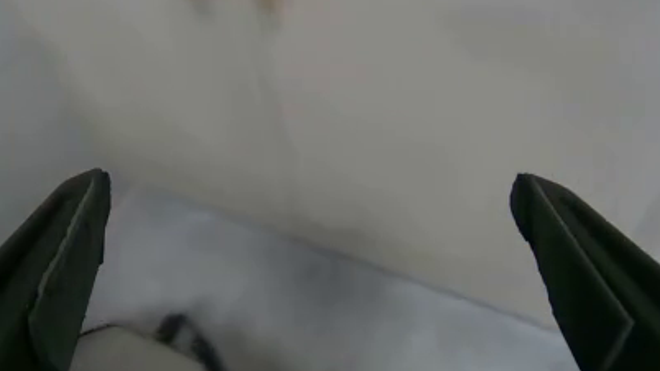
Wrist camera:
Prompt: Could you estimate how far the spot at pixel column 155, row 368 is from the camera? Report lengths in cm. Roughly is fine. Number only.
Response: 61

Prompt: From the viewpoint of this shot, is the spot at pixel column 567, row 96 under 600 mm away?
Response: yes

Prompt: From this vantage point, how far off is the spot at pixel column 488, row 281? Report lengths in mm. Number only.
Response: 776

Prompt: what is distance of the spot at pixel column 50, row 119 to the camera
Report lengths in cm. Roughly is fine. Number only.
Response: 86

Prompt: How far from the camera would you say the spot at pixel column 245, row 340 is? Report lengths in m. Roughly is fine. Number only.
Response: 0.87

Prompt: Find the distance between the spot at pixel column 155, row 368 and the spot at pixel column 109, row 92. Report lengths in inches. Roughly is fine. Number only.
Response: 17

